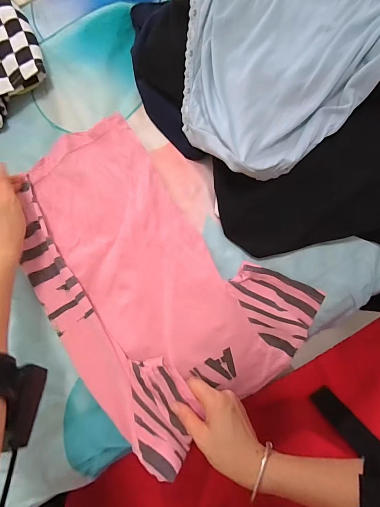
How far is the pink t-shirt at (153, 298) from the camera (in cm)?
39.6
